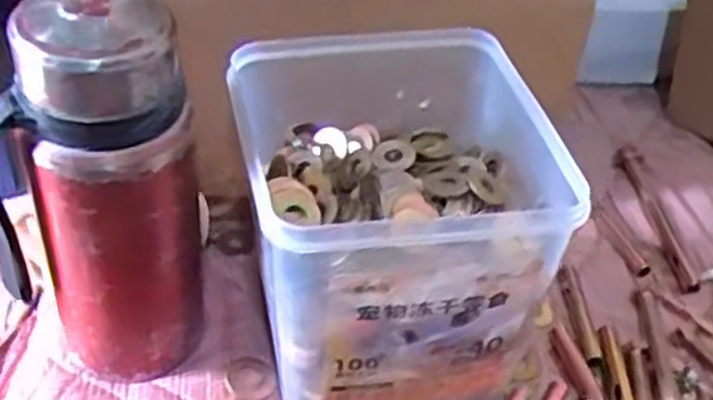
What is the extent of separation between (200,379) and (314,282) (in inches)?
5.21

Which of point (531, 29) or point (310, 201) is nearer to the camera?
point (310, 201)

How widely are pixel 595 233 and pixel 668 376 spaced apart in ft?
0.424

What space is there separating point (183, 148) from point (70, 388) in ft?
0.564

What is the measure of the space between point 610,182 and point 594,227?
0.056 m

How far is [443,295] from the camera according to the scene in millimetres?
386

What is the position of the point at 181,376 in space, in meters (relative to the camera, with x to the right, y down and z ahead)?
(-0.098, 0.099, 0.470)

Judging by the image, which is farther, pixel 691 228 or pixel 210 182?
pixel 691 228

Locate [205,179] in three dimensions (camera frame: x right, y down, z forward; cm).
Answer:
(-9.4, -1.2, 51.8)

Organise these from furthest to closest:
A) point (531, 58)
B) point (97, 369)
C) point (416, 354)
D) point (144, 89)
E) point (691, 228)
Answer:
point (691, 228), point (531, 58), point (97, 369), point (416, 354), point (144, 89)

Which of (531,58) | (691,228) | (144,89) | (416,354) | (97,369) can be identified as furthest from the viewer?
(691,228)

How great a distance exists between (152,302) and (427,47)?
0.203 meters

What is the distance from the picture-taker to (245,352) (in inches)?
19.06

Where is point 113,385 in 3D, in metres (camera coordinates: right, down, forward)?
(-0.136, 0.104, 0.468)

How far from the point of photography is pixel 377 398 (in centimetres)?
44.2

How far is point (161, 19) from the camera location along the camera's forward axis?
368 millimetres

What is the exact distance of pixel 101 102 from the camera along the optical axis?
348mm

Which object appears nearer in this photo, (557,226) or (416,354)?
(557,226)

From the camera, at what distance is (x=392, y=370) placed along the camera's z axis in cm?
42.4

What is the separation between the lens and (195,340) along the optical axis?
47.5 cm

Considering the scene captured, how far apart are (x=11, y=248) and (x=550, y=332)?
309mm

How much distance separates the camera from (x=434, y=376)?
438mm

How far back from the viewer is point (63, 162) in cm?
36.6
